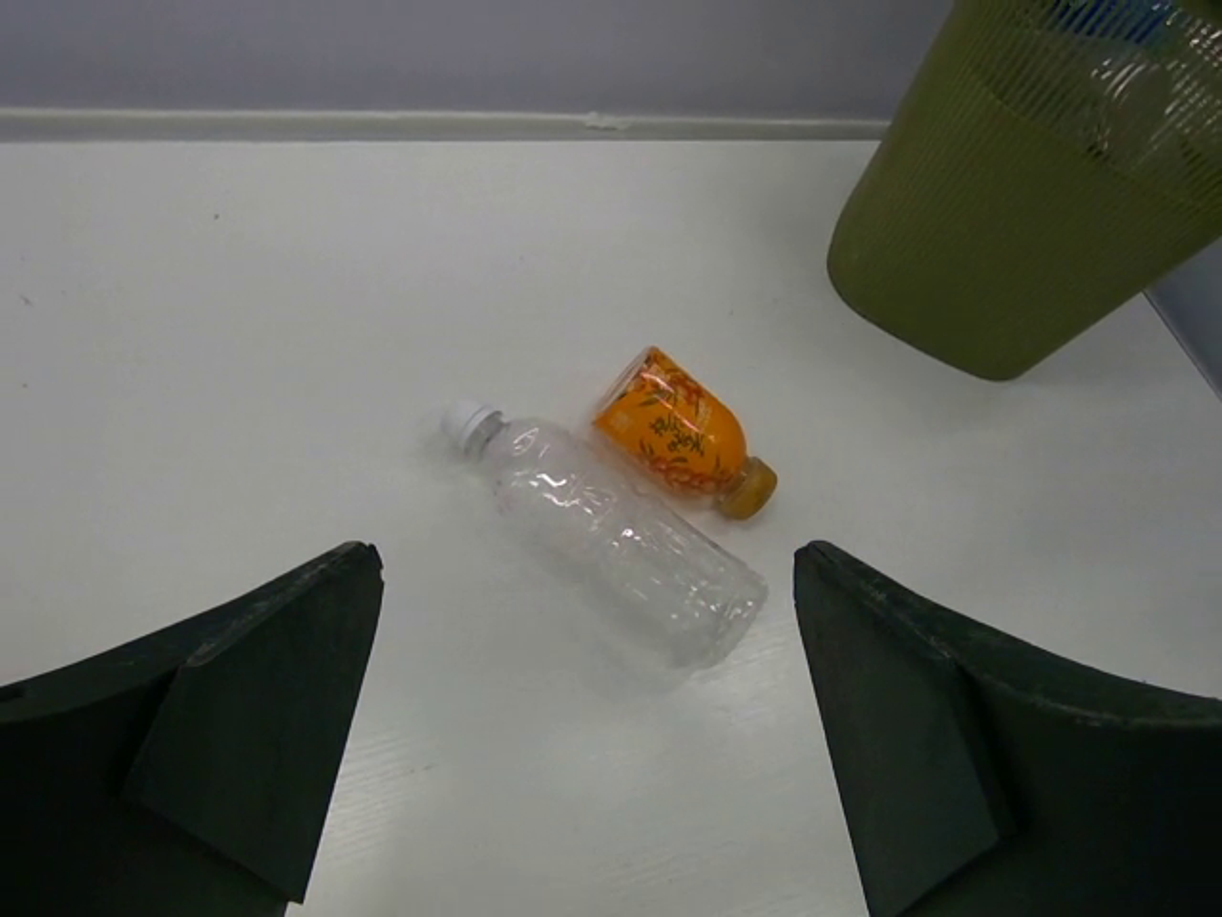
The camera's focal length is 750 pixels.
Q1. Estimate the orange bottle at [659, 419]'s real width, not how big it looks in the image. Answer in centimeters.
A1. 5.9

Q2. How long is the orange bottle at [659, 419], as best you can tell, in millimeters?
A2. 119

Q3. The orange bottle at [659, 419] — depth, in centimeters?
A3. 44.1

